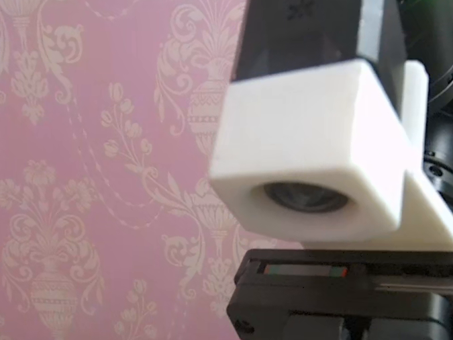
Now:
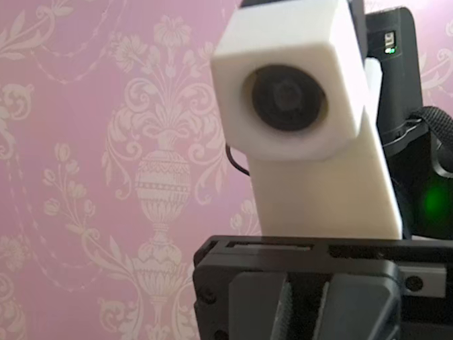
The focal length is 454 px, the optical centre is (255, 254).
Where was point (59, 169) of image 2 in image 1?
[115, 109]
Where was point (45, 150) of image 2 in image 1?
[100, 91]
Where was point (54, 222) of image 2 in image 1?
[115, 163]
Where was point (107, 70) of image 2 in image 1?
[151, 0]
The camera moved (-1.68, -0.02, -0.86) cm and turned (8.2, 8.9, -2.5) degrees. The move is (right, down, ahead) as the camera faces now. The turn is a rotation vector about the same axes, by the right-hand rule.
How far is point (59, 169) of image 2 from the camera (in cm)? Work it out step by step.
Match in image 1: (115, 109)
Lens distortion: small, but non-square pixels can throw off triangulation
Depth ≈ 64.6 cm
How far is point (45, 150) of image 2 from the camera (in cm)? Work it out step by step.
Match in image 1: (100, 91)
Lens distortion: small, but non-square pixels can throw off triangulation
Depth ≈ 64.2 cm
